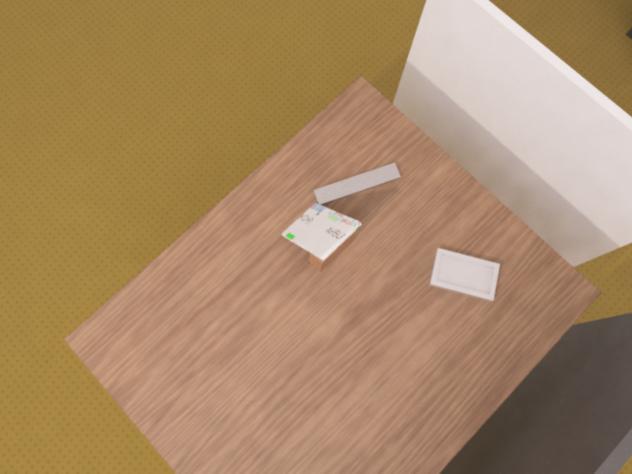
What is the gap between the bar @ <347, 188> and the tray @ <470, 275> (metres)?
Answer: 0.16 m
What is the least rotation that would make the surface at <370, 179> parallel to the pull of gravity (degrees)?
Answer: 90°
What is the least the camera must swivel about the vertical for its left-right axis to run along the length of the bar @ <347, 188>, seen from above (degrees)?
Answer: 20°
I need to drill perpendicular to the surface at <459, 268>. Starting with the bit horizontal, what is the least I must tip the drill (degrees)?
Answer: 90°
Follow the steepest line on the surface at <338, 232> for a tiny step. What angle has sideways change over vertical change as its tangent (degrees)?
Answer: 38°
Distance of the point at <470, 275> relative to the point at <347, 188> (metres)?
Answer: 0.29 m
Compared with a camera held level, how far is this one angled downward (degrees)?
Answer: 76°
